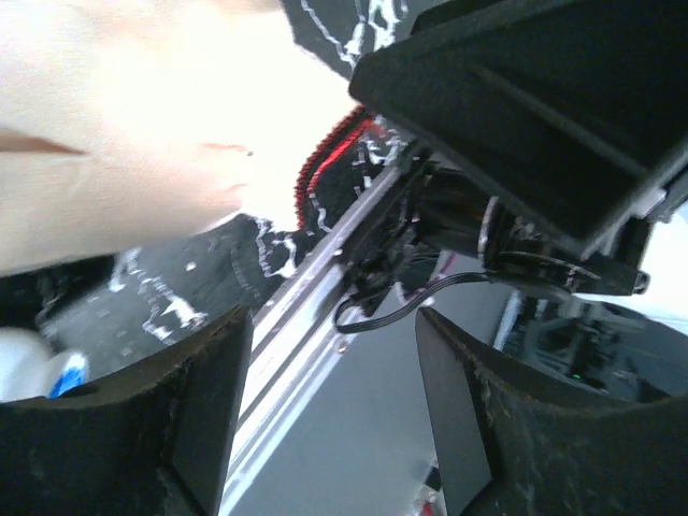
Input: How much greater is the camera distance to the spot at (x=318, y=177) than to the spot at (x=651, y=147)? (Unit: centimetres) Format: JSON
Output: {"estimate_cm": 14.1}
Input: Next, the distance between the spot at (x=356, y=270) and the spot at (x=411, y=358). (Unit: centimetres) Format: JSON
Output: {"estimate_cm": 18.1}
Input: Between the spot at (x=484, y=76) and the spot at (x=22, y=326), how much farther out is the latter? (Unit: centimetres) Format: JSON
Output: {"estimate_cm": 3.0}
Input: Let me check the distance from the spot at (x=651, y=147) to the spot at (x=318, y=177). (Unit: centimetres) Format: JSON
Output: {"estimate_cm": 16.4}
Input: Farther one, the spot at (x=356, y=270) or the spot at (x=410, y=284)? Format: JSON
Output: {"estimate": "spot at (x=410, y=284)"}
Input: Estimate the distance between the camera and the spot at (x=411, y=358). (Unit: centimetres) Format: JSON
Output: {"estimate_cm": 42.9}
